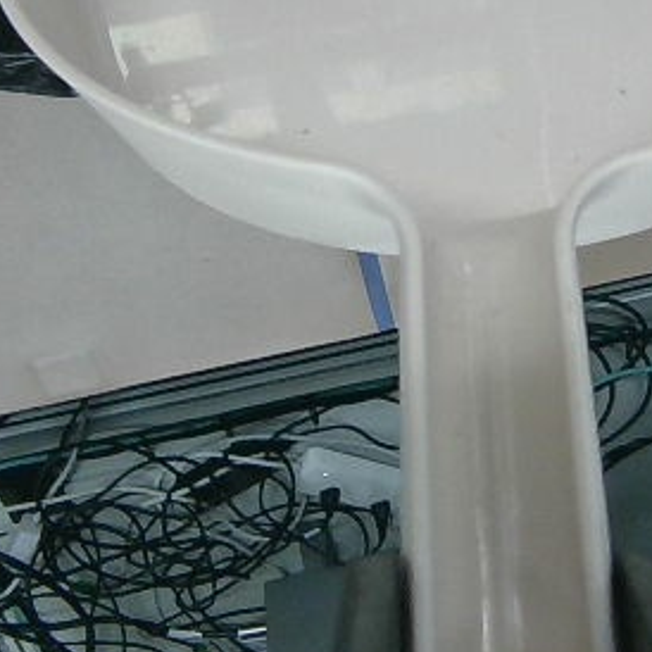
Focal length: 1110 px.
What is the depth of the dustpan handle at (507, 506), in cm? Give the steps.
Actual size ≈ 2.8 cm
Opposite edges: (405, 510), (602, 503)
Apparent size = √((602 - 405)² + (510 - 503)²) = 197 px
Distance from the camera = focal length × actual size / apparent size = 1110 × 2.8 / 197 = 15.8 cm
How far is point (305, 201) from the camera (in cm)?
19.9
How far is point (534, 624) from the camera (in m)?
0.157
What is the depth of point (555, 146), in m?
0.250
